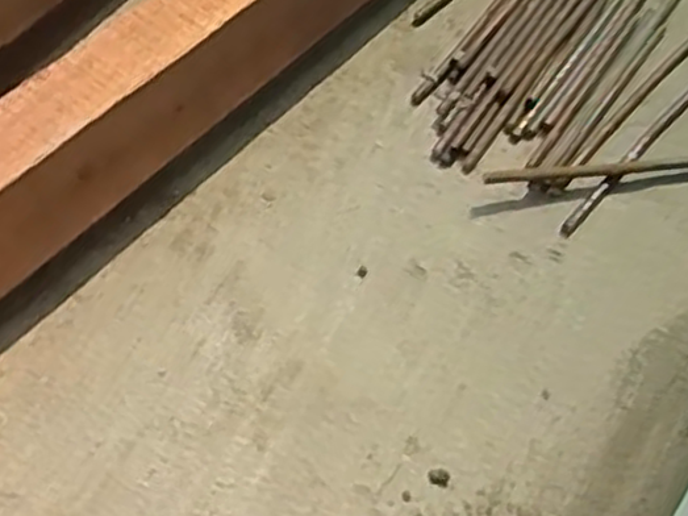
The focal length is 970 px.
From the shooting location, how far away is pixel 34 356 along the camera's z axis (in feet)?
1.691

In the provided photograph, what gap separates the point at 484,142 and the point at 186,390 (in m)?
0.227

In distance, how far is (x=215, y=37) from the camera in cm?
51.8

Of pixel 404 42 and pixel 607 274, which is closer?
pixel 607 274

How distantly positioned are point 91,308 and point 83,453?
0.082m

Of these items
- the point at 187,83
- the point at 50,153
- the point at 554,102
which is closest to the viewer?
the point at 50,153

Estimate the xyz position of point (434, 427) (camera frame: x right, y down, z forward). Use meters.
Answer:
(0.046, 0.086, 0.493)

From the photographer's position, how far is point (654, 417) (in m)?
0.496

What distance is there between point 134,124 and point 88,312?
0.105m

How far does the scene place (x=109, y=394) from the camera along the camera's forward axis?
1.649 feet

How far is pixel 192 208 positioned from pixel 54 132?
0.344 ft

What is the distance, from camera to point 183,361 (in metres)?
0.511

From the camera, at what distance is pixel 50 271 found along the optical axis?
1.734ft

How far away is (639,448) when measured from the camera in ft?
1.601

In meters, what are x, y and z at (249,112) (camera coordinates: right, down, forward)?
(-0.057, -0.087, 0.580)

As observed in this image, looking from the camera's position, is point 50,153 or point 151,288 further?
point 151,288

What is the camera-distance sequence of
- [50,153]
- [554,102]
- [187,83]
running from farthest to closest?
[554,102]
[187,83]
[50,153]

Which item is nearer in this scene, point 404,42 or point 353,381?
point 353,381

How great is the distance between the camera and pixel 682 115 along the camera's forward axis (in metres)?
0.582

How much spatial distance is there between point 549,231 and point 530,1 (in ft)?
0.548

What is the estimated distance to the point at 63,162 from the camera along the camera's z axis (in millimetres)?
487

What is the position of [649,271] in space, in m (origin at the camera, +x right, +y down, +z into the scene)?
(0.169, 0.008, 0.535)

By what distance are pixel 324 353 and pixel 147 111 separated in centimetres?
15.7
